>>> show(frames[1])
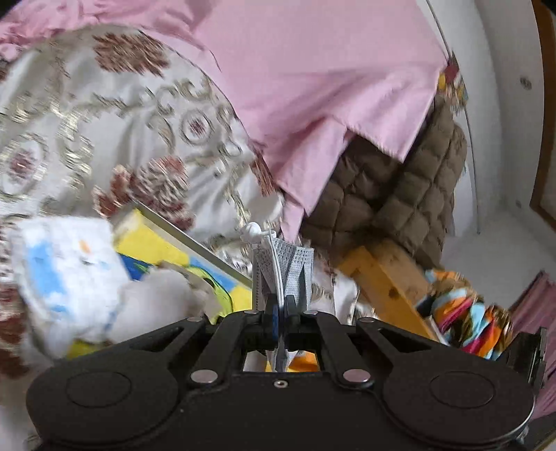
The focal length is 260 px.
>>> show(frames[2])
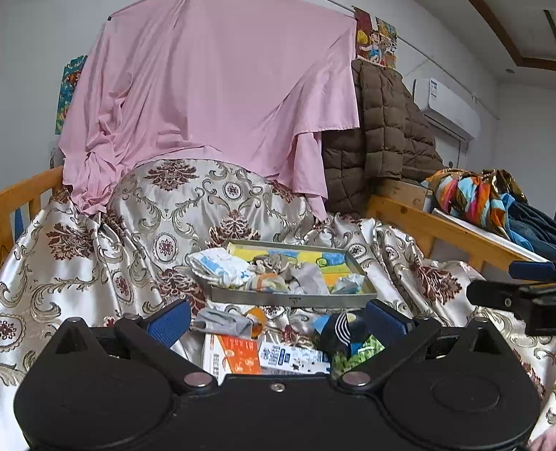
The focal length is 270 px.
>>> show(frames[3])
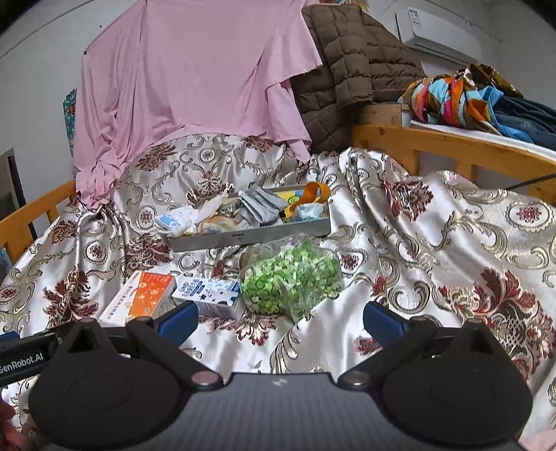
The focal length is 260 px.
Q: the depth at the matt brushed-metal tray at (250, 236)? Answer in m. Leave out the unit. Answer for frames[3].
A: 0.517
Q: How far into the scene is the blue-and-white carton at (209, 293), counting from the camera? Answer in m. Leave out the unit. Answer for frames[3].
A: 0.369
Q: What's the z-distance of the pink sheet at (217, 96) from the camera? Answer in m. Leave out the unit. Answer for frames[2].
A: 1.073
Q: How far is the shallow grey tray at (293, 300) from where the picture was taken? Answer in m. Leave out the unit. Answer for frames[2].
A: 0.530
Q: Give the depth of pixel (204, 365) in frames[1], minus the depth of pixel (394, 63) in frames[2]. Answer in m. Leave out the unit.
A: -1.369
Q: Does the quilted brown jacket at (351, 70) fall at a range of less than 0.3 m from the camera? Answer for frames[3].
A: no
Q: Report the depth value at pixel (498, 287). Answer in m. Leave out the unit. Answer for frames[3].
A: 0.234
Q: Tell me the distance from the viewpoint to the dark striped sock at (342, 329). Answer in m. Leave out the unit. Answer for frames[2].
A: 0.393
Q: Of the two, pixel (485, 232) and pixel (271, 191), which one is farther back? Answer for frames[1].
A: pixel (485, 232)
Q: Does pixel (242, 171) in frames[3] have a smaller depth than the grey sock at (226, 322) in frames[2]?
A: no
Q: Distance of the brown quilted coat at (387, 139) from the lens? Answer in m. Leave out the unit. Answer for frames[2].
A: 0.868
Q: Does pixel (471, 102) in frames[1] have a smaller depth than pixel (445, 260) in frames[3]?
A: no
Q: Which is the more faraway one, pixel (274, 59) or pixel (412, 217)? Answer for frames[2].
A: pixel (274, 59)
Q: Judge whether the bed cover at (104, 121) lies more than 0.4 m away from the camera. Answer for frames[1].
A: no
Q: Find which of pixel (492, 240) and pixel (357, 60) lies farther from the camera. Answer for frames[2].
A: pixel (357, 60)
